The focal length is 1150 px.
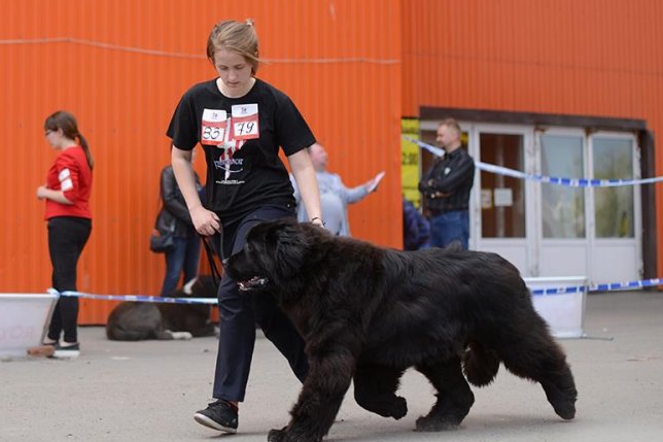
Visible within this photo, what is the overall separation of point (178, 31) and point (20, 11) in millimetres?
1740

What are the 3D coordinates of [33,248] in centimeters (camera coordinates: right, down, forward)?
(-311, 29, 1193)

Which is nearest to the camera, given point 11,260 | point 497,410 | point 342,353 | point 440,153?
point 342,353

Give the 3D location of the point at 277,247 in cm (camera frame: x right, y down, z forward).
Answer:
(-24, 12, 513)

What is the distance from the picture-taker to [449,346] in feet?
17.6

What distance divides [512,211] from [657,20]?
4.05 m

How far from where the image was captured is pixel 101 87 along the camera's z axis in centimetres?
1236

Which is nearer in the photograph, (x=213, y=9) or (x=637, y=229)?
(x=213, y=9)

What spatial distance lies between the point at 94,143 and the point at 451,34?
6.12 metres

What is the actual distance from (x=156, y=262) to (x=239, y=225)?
722cm

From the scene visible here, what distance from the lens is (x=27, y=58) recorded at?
1203 centimetres

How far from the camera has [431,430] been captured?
5.54m

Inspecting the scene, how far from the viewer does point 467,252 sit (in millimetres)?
5606

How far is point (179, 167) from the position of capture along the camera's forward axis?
5.64 meters

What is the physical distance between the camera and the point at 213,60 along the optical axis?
5.37 metres

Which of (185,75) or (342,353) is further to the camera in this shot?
(185,75)

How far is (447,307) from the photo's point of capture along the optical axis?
5337 mm

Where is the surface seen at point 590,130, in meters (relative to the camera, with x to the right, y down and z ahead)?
(3.92, -1.37, 17.51)

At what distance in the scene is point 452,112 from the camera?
16149 mm

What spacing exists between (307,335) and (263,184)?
79 centimetres

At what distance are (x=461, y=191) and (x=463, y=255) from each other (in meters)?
5.78

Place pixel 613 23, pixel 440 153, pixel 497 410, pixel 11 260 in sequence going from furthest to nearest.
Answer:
pixel 613 23
pixel 440 153
pixel 11 260
pixel 497 410

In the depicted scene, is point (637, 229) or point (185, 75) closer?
point (185, 75)
